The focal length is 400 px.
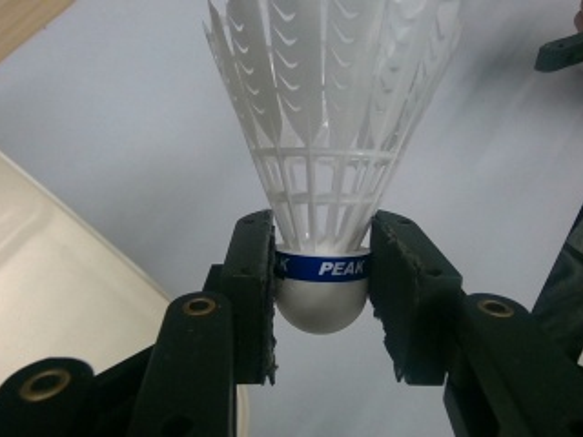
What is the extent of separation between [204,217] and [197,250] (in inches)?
1.11

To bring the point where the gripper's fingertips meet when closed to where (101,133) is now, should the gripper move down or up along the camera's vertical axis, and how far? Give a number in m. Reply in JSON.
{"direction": "up", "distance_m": 0.082}

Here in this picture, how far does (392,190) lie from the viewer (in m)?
0.342

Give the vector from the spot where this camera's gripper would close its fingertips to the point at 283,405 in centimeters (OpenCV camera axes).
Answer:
(-1.5, 12.8, 17.3)

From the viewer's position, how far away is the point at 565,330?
41.4cm

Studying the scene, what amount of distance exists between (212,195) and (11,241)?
157 millimetres

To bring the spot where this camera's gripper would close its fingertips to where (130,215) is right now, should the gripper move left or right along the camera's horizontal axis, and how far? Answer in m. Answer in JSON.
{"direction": "left", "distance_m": 0.141}

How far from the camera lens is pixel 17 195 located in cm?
29.7

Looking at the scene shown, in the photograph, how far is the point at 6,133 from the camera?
33.8 centimetres

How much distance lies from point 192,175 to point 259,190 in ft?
0.194

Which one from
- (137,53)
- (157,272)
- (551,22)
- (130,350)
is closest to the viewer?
(130,350)

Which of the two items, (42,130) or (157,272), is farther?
(42,130)

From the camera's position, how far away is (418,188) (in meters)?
0.345

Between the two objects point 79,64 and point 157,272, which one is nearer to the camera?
point 157,272

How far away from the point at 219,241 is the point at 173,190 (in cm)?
6.0

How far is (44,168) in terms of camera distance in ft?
1.084

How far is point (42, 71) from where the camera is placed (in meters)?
0.359

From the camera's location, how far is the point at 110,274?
299 millimetres

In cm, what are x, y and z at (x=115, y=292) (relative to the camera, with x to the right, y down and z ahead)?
(-13.2, 5.6, 29.6)

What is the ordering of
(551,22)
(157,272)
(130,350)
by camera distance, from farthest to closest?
(551,22) > (157,272) > (130,350)

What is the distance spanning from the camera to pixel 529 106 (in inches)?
14.79

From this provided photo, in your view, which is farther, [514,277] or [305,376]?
[514,277]

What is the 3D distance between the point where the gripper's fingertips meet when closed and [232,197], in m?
0.229

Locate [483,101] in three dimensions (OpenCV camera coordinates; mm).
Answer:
(183, -112, 376)

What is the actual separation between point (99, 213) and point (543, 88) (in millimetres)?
425

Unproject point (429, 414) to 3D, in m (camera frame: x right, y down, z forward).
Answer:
(0.101, 0.144, 0.290)

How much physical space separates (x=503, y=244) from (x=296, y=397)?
21.1 centimetres
